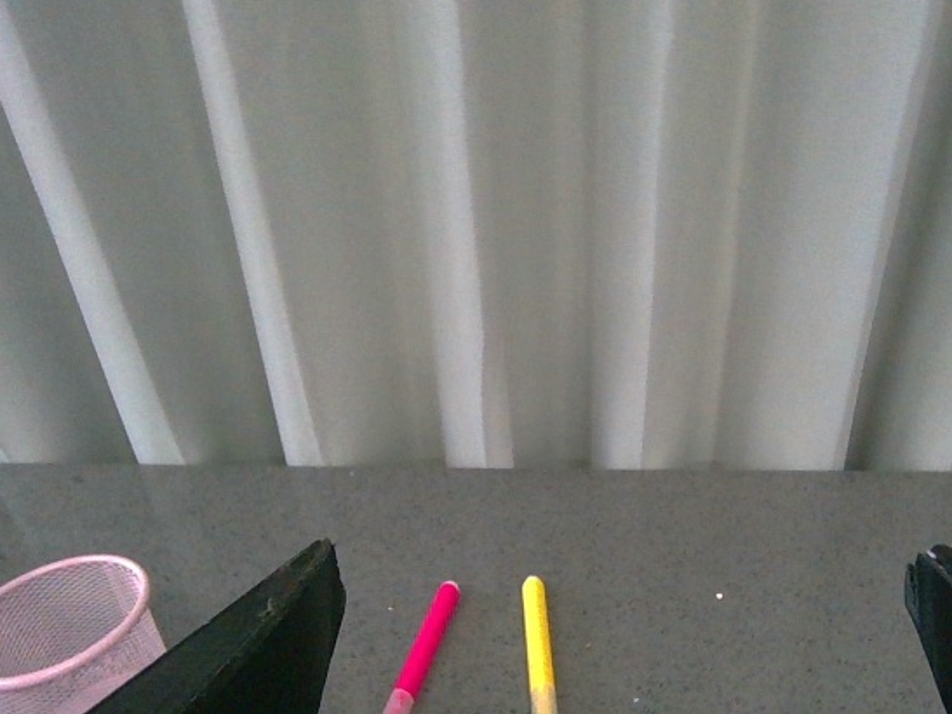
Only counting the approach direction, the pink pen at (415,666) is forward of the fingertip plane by 219 millimeters.
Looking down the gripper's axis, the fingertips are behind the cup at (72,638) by 203 millimeters.
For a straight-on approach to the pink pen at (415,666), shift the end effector 98 millimeters to the left and 287 millimeters down.
